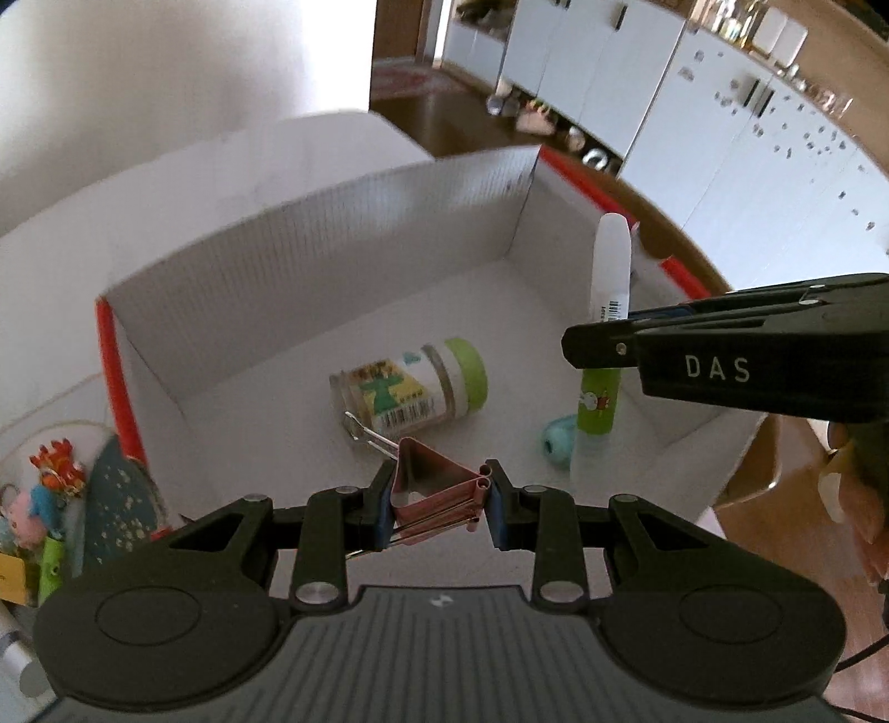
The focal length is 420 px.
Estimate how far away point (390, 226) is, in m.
0.231
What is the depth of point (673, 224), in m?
0.344
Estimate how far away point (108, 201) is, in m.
0.312
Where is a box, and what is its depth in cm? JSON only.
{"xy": [220, 342], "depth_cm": 21.5}
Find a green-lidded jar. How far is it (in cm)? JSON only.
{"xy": [405, 392], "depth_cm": 20.6}
